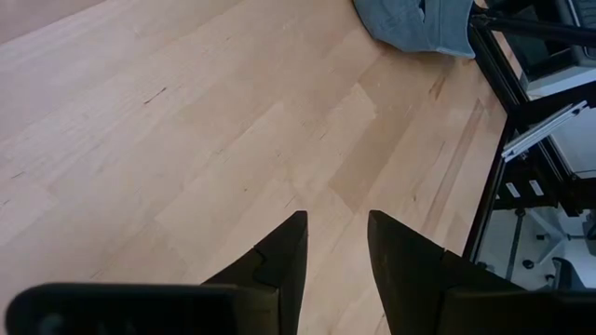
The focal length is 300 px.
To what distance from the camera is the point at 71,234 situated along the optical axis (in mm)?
192

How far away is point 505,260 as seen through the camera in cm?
229.8

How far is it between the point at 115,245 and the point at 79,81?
0.386 ft

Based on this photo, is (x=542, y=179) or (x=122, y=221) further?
(x=542, y=179)

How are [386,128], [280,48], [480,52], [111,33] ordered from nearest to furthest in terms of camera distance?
[111,33] < [280,48] < [386,128] < [480,52]

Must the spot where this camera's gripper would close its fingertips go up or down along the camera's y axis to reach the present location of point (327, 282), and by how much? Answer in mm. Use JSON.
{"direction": "down", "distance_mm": 90}

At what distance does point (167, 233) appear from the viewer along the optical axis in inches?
8.81

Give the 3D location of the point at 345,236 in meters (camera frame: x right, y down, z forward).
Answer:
(0.048, 0.069, 0.320)

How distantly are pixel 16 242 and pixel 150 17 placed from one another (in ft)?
0.617

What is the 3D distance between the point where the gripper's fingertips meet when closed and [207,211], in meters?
0.159

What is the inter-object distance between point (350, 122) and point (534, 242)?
308.3 cm

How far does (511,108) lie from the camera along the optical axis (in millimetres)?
611

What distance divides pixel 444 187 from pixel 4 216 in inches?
18.46

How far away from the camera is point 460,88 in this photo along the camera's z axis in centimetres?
52.6

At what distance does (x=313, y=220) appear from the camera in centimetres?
30.0

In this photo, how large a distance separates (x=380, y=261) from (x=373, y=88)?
341 millimetres

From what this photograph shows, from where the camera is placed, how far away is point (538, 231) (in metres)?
2.679

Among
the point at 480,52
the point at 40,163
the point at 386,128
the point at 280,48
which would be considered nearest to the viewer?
the point at 40,163

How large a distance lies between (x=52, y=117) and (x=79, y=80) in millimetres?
32

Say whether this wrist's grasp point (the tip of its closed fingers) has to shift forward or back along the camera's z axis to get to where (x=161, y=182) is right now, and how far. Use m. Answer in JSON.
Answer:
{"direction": "forward", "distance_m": 0.119}

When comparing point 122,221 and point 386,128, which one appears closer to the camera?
point 122,221

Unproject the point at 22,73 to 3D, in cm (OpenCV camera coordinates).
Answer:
(-18.0, -6.4, 19.3)

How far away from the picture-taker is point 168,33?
0.252 m

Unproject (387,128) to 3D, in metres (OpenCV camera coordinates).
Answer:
(0.113, -0.055, 0.392)

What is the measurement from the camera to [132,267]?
0.680ft

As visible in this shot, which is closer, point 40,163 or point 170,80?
point 40,163

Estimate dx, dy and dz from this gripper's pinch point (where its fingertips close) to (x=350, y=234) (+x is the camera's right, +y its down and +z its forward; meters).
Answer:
(0.044, 0.048, 0.215)
